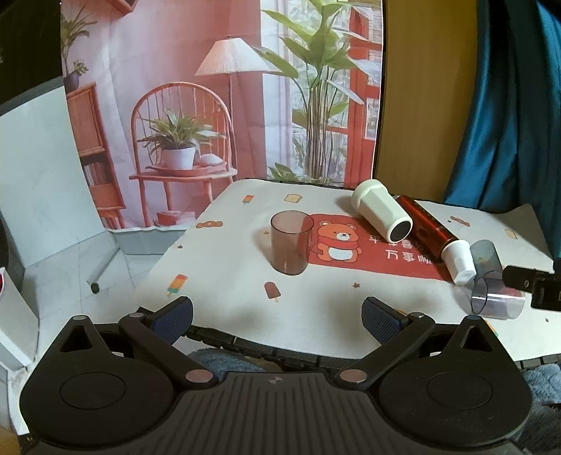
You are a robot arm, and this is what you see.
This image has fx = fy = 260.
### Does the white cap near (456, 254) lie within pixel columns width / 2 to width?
yes

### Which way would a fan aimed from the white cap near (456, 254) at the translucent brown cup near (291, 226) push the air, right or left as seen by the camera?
left

